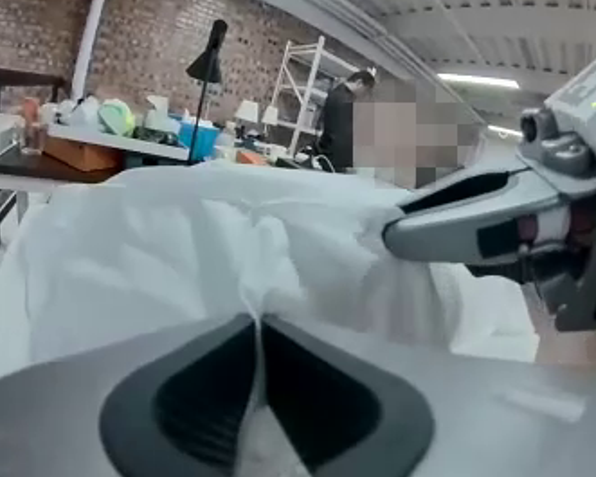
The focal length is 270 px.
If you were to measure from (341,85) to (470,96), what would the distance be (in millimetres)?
4750

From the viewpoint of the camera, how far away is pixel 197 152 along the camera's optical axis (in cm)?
99.8

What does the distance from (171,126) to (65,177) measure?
0.345m

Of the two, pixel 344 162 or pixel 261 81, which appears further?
pixel 261 81

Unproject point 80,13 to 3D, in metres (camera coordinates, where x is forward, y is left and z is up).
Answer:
(1.423, 1.913, 1.967)

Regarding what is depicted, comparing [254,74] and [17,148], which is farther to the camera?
[254,74]

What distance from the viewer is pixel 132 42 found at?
6.018ft

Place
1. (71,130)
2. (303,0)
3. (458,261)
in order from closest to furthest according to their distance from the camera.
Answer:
(458,261)
(71,130)
(303,0)

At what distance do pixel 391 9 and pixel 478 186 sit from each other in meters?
4.221

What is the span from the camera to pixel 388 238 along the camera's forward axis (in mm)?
171

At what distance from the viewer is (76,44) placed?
1.550 metres

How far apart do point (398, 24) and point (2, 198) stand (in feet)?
15.217

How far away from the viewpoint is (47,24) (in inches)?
51.13

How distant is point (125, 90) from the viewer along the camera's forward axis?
202.4 centimetres

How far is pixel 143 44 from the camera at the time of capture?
190.2cm

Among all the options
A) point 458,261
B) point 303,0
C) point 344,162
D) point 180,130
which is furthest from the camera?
point 303,0

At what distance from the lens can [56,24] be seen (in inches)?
53.10

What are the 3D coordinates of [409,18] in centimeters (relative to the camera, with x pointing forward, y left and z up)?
(287.1, -163.2, 281.5)

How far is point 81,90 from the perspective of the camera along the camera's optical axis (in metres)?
1.707

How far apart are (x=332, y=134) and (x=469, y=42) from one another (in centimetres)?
234.1

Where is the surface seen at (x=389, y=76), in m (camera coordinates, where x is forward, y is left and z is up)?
(3.777, -1.528, 2.454)

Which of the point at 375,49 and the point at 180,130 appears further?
the point at 375,49

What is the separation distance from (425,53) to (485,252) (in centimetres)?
545.2
